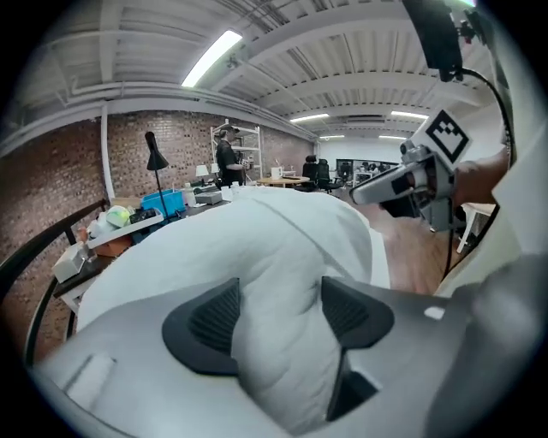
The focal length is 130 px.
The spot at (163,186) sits 6 feet from the camera.
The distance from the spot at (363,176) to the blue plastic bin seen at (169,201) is 21 feet.
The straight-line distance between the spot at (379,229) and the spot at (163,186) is 13 feet.
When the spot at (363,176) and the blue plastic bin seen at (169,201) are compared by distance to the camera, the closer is the blue plastic bin seen at (169,201).
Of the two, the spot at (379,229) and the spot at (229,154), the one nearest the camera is the spot at (229,154).
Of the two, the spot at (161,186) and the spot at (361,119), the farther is the spot at (361,119).
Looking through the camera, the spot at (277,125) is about 13 feet away.
